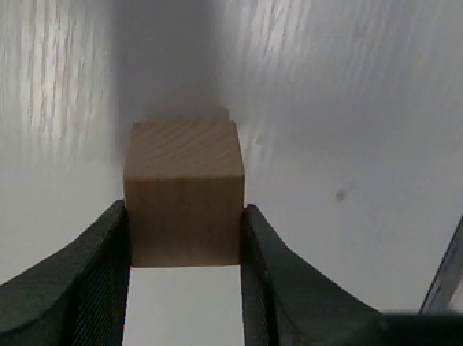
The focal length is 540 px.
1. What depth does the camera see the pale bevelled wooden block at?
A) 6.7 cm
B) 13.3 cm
B
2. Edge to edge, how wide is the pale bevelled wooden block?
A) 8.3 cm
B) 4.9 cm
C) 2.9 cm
C
